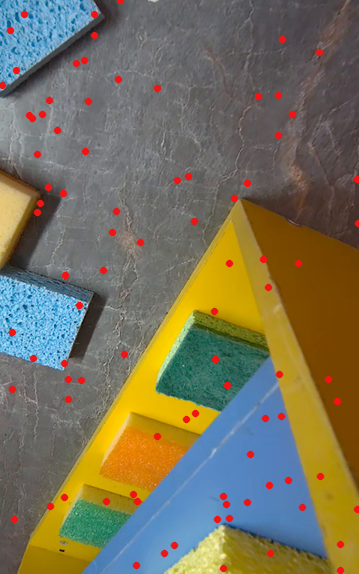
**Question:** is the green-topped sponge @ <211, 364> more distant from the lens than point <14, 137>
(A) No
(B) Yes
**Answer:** B

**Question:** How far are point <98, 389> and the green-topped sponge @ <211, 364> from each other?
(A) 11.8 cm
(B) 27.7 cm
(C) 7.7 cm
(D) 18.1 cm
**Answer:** A

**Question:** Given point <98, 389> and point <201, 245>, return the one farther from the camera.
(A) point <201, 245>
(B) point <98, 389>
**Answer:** B

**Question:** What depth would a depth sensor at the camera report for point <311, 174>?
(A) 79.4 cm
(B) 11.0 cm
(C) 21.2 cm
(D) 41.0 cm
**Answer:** C

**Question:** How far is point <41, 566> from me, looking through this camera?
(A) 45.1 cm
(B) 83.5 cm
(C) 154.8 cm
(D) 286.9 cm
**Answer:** A

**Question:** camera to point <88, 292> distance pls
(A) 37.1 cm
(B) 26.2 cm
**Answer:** B

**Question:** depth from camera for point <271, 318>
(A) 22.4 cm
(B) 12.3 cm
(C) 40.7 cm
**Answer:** B

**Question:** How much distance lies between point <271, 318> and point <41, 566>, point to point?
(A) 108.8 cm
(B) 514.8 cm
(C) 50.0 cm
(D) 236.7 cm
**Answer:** C

